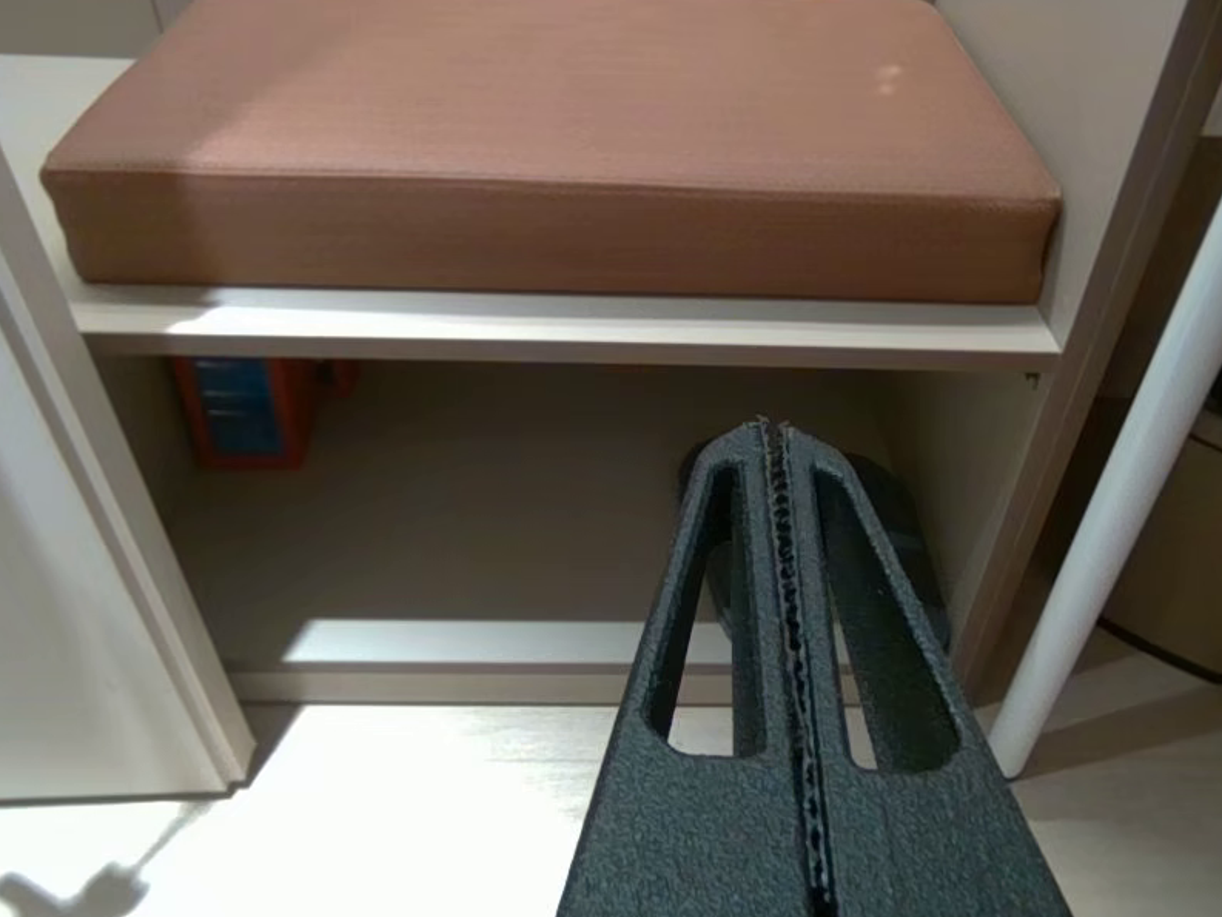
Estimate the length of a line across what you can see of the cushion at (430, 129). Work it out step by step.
Real size ≈ 66.5 cm
Edge pixels: (77, 122), (1027, 143)
Apparent size = √((1027 - 77)² + (143 - 122)²) = 950 px
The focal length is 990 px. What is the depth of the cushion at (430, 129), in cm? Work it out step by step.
Depth = focal length × real size / apparent size = 990 × 66.5 / 950 = 69.3 cm
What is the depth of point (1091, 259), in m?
0.639
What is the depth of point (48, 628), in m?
0.711
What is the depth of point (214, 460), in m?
1.065
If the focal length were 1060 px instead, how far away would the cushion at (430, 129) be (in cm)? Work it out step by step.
Depth = focal length × real size / apparent size = 1060 × 66.5 / 950 = 74.2 cm
